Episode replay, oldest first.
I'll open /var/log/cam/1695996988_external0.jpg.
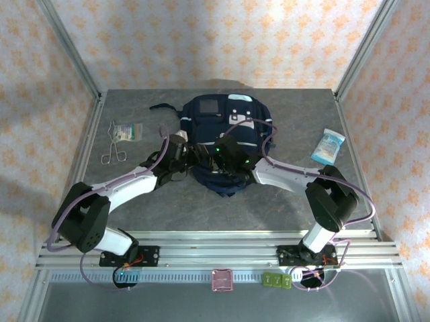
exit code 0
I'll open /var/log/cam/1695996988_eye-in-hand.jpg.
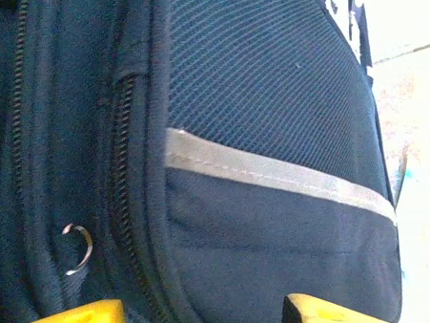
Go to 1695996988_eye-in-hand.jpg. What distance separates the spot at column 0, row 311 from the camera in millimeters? 101 mm
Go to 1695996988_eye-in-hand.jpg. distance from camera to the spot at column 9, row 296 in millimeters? 100 mm
